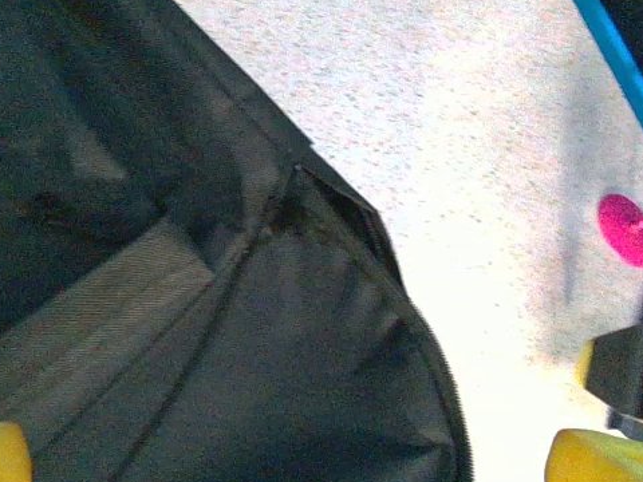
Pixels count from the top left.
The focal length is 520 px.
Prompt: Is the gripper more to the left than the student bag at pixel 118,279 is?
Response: nope

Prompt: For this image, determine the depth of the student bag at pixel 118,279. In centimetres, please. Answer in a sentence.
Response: The distance from the camera to the student bag at pixel 118,279 comes out to 20.0 cm.

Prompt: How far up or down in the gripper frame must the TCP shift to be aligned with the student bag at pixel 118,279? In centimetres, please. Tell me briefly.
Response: The gripper should go 2.3 cm down.

